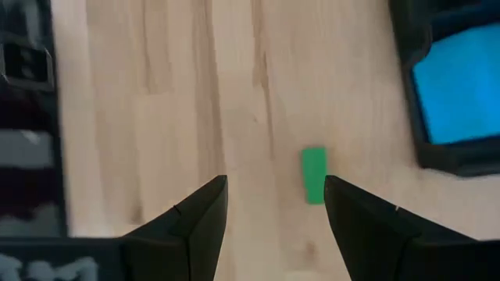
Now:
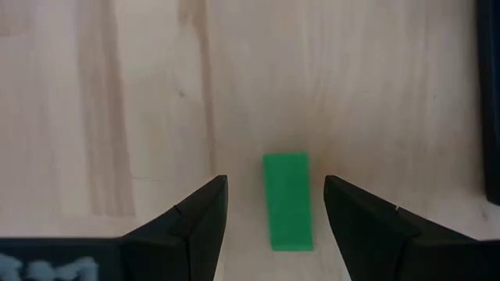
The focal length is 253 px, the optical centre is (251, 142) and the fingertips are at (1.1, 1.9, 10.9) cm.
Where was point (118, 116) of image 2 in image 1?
[218, 135]
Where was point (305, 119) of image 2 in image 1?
[322, 132]
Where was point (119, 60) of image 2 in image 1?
[219, 107]
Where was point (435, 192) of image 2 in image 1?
[392, 165]
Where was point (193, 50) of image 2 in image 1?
[261, 98]
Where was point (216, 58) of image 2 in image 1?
[273, 101]
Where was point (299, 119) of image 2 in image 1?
[319, 132]
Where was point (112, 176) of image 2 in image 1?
[214, 169]
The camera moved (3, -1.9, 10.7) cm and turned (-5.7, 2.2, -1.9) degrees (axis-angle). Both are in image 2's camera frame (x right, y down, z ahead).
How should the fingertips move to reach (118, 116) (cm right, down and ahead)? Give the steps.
Same point in image 1: (218, 135)
Lens distortion: small
Corrected for the turn = (218, 135) rotated by (5.7, -2.2, 1.9) degrees = (208, 108)
Disparity in x = 208 - 118 = 90 px
Pixels from centre = 208 - 251 = -43 px
Depth = (focal length * move right - pixels from centre * move ahead) / disparity = (253 * 3 - (-43) * 10.7) / 90 = (759 - (-460.1)) / 90 = 1219.1 / 90 = 13.5 cm
Right of the camera = (x - centre x) * depth / focal length = (118 - 251) * 13.5 / 253 = -7.1 cm
Down from the camera = (y - centre y) * depth / focal length = (116 - 142) * 13.5 / 253 = -1.4 cm
From the fingertips = (right, down, depth) - fingertips = (-7.1, -1.4, 13.5) - (1.1, 1.9, 10.9) = (-8.2, -3.3, 2.6) cm
Is that point where the fingertips would close? no
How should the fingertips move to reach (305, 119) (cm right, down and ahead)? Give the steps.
Same point in image 1: (322, 132)
Lens distortion: small, but the point shifts too little to triangulate reliably
Depth: about 11.7 cm
Right of the camera = (x - centre x) * depth / focal length = (305 - 251) * 11.7 / 253 = 2.5 cm
Down from the camera = (y - centre y) * depth / focal length = (119 - 142) * 11.7 / 253 = -1.1 cm
From the fingertips = (right, down, depth) - fingertips = (2.5, -1.1, 11.7) - (1.1, 1.9, 10.9) = (1.4, -3.0, 0.8) cm
Is that point where the fingertips would close? no
